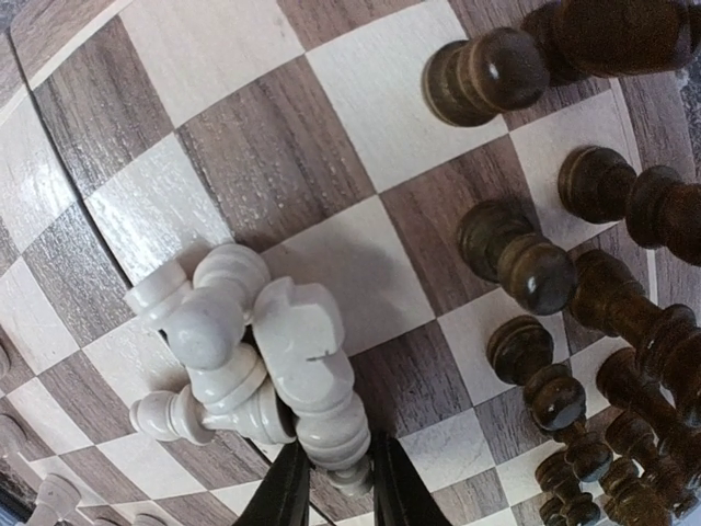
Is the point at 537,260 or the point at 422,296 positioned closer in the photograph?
the point at 537,260

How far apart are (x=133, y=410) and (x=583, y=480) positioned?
116 mm

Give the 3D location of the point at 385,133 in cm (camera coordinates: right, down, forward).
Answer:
(0.8, -2.5, 6.7)

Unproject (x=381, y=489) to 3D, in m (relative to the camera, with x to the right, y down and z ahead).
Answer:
(0.009, 0.048, 0.069)

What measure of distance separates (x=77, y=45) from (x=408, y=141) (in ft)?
0.247

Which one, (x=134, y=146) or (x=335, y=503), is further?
(x=335, y=503)

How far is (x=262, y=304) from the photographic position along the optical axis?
6.5 centimetres

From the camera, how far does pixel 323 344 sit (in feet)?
0.212

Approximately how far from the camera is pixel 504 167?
0.069 meters

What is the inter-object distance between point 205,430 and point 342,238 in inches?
2.11

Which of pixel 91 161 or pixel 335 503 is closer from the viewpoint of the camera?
pixel 91 161

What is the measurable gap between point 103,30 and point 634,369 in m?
0.153

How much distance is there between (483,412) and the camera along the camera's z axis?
0.091 meters

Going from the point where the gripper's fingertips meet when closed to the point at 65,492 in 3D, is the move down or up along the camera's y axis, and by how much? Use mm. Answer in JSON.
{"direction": "down", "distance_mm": 43}

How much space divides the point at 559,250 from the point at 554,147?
0.102ft

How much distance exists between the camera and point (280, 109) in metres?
0.066

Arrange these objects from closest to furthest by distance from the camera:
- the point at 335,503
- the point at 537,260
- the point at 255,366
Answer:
1. the point at 537,260
2. the point at 255,366
3. the point at 335,503

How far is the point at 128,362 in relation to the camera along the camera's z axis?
0.085 meters

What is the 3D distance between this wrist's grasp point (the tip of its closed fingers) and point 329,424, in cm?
3.0

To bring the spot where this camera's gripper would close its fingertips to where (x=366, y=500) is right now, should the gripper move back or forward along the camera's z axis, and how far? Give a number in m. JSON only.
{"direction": "back", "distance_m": 0.028}

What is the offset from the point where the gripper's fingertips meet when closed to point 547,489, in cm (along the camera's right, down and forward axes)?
(6.7, 2.2, 0.1)

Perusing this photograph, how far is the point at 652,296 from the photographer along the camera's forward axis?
0.263 ft

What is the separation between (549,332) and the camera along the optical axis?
76 millimetres

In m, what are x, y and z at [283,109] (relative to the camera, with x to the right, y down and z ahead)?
(-0.011, -0.029, 0.066)

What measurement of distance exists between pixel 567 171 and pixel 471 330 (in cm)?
4.1

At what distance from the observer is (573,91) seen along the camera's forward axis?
63mm

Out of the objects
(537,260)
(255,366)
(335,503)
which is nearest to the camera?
(537,260)
